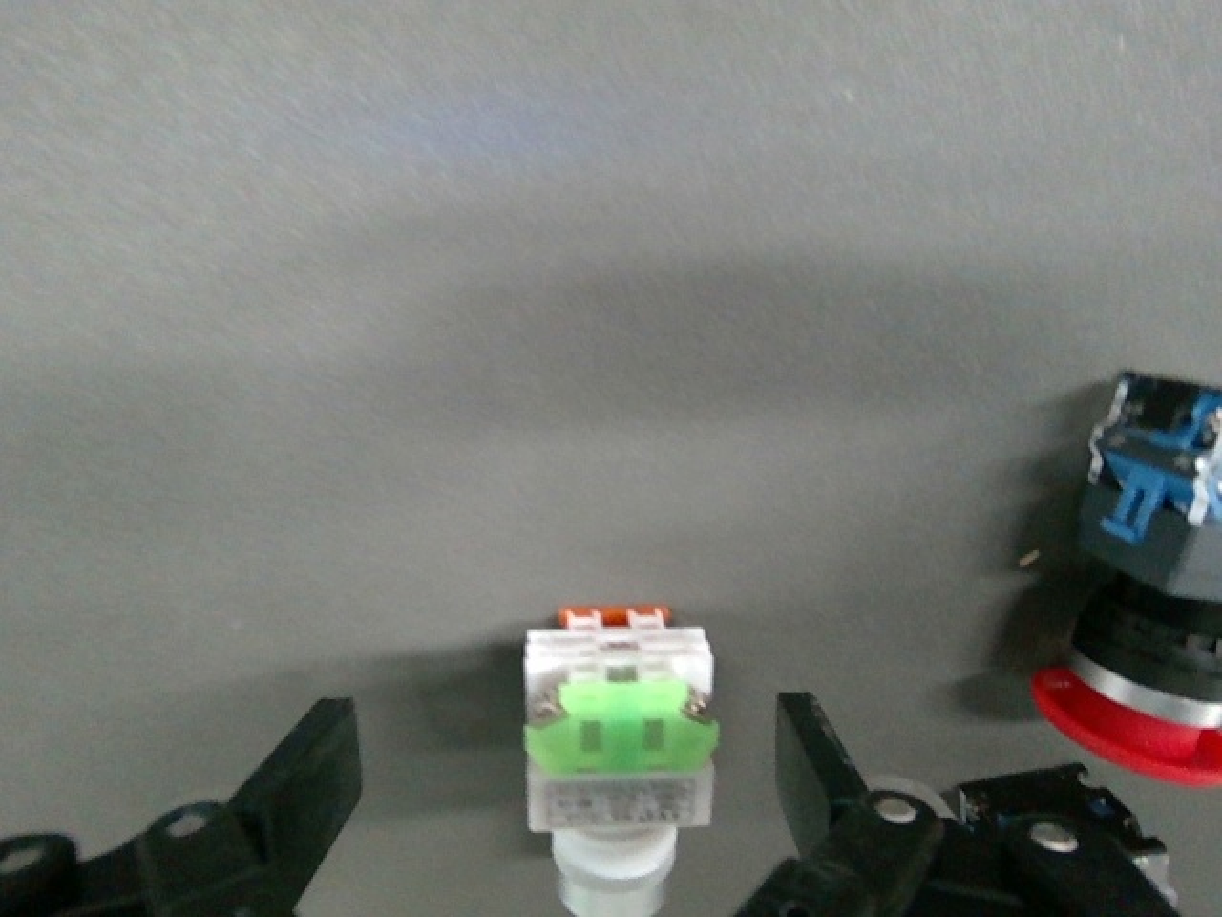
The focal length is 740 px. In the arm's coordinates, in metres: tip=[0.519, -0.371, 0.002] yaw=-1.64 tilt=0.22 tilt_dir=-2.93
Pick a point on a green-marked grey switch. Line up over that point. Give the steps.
Green-marked grey switch: at (615, 734)
Spot straight below the gripper: (570, 746)
Error right in the image ≈ 0.009 m
Error up in the image ≈ 0.017 m
Image right, in the arm's axes = (cos(yaw), sin(yaw)) = (cos(-1.64), sin(-1.64)) = (-0.069, -0.998)
Image up, in the arm's axes = (-sin(yaw), cos(yaw)) = (0.998, -0.069)
Move = error right × image right + error up × image up = 0.009 × (-0.069, -0.998) + 0.017 × (0.998, -0.069) = (0.016, -0.010) m
Target = tip + move = (0.519, -0.371) + (0.016, -0.010) = (0.535, -0.381) m
Length of the move = √(0.016² + (-0.010)²) = 0.019 m
Lined up to begin with (within 0.02 m)? 0.019 < 0.02, so yes
